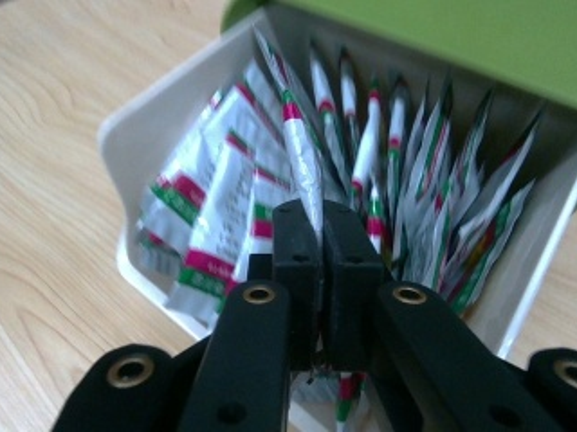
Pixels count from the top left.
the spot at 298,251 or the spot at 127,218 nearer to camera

The spot at 298,251.

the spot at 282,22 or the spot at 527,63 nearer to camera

The spot at 527,63.

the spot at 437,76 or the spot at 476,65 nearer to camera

The spot at 476,65.

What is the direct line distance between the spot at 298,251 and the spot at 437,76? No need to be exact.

13 cm.

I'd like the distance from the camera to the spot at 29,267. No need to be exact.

22 cm.

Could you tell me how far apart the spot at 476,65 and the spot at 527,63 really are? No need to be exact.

2 cm.

